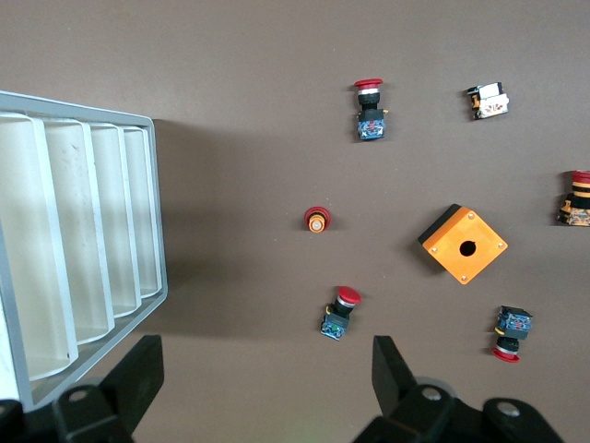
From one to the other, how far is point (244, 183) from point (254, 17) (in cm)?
22.9

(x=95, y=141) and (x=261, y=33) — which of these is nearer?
(x=95, y=141)

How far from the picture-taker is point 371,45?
1.583ft

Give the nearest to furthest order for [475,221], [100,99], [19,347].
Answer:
[19,347] → [475,221] → [100,99]

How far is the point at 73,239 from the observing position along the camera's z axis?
401 mm

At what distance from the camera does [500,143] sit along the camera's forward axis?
496mm

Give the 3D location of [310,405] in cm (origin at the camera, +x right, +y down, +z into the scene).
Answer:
(2.2, 31.0, 61.3)

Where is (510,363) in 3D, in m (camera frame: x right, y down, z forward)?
(0.340, 0.220, 0.567)

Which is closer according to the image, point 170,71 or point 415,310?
point 170,71

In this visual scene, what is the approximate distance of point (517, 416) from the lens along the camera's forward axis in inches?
3.69

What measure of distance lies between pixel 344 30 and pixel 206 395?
24.50 inches

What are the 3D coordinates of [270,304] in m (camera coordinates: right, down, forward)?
(-0.044, 0.127, 0.577)

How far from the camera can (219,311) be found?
0.59m

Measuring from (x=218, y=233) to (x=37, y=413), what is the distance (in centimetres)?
45.8

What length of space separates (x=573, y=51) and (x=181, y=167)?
0.56 m

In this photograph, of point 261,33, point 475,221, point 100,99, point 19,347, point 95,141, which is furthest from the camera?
point 100,99

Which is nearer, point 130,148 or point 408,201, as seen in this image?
point 130,148

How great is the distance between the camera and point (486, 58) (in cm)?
47.5

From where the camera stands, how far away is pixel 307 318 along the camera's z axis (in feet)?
1.89

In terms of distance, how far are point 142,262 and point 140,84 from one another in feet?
0.85

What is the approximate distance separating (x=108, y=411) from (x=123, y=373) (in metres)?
0.02

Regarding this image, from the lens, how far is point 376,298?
56.1 cm

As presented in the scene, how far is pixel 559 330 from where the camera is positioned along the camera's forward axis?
0.55m
